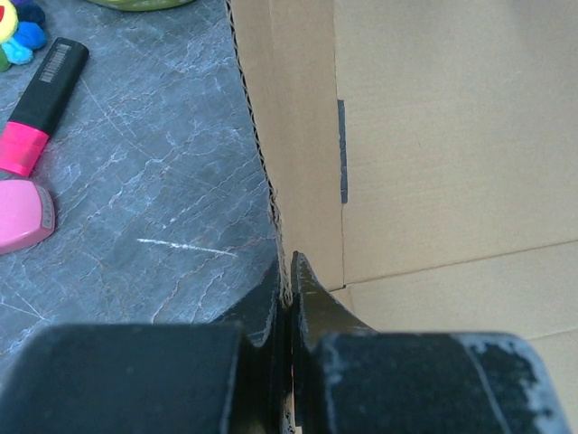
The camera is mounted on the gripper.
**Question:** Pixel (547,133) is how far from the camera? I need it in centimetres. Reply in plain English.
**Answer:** From where the picture was taken, pixel (547,133) is about 22.1 cm away.

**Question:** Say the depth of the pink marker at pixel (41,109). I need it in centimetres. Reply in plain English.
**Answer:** The z-distance from the camera to the pink marker at pixel (41,109) is 23.9 cm.

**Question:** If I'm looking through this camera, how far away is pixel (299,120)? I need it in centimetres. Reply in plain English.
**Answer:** The camera is separated from pixel (299,120) by 18.2 cm.

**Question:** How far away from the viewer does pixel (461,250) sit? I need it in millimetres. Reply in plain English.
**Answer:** Pixel (461,250) appears at a camera distance of 231 mm.

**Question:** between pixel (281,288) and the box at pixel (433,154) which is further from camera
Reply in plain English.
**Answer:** Of pixel (281,288) and the box at pixel (433,154), the camera is farther from the box at pixel (433,154).

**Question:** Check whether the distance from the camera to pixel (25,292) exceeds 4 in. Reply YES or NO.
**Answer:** YES

